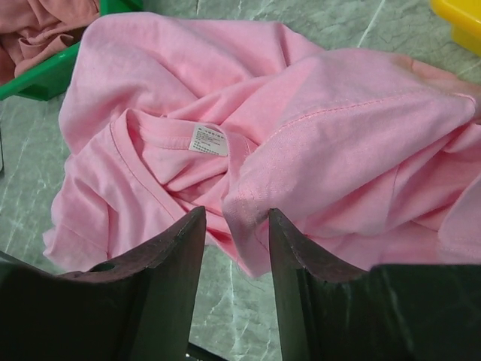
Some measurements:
- Along the gripper's pointing direction, how far is the fingertip plane from the label at pixel column 207, row 141 (inches)? No need to be exact. Spell it out.
- three inches
- Estimate the left/right move needed to align the gripper with the label at pixel column 207, row 141. Give it in inches. No need to be exact. Spell it out.
- one inch to the left
- Could you estimate how far the pink cloth at pixel column 358, row 141 is from the fingertips of the gripper (inches)? No need to be exact. Spell it out.
- three inches
